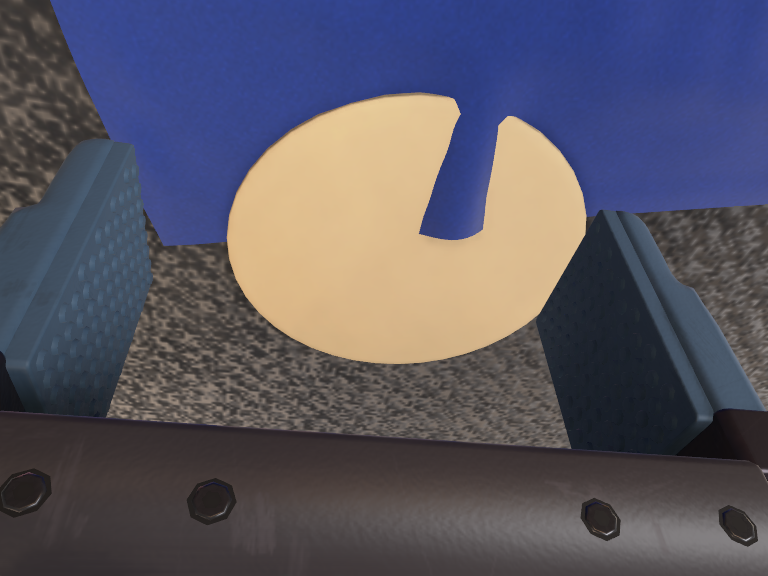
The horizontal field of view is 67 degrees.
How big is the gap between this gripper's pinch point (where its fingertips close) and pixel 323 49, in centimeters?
10.8

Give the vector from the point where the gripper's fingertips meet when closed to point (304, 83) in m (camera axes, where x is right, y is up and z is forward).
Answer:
(-0.026, 0.067, 0.086)

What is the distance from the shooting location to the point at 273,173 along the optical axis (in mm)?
241

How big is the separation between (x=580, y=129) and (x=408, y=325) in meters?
0.13

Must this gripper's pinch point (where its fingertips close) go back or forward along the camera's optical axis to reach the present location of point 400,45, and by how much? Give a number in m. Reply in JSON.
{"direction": "forward", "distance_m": 0.076}

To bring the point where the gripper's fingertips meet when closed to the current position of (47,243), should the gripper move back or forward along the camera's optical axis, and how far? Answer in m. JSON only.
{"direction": "back", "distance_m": 0.044}

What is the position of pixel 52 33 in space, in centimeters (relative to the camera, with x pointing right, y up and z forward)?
(-11.5, 8.8, 20.1)

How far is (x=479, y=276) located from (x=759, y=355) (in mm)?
198

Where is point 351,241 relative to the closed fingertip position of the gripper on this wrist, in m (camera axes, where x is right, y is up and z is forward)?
(-0.011, 0.012, 0.139)

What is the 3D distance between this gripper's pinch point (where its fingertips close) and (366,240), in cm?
13.9

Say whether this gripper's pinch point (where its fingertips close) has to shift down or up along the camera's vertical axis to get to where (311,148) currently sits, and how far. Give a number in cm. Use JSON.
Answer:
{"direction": "up", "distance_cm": 4.6}

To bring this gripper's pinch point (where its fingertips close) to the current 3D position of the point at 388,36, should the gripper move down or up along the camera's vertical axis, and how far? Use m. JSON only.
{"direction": "up", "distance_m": 0.079}

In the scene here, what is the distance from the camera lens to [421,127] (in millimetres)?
228

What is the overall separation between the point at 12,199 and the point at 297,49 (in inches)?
5.69

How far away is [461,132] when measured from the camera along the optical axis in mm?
229

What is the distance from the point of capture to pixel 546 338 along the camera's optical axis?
144 millimetres

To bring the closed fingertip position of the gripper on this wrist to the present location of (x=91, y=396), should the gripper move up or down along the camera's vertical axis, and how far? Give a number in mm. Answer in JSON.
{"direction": "down", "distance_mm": 28}

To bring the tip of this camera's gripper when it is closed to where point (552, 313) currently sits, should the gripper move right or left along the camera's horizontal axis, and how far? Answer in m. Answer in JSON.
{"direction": "right", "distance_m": 0.045}

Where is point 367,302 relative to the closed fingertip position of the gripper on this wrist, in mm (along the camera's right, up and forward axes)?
(-5, -17, 169)

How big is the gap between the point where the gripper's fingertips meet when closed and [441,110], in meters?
0.11
